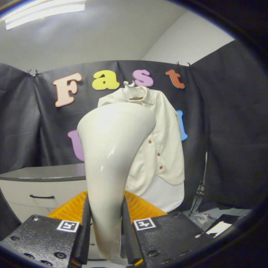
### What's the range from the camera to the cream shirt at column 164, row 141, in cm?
The camera is 58.5 centimetres from the cream shirt at column 164, row 141.

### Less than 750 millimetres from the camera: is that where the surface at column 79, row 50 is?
nope

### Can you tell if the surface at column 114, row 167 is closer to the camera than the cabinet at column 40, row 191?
yep

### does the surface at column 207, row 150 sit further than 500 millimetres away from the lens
yep

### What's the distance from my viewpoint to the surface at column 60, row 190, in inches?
The depth is 12.5 inches.

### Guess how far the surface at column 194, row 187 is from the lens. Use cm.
Roughly 100.8 centimetres.

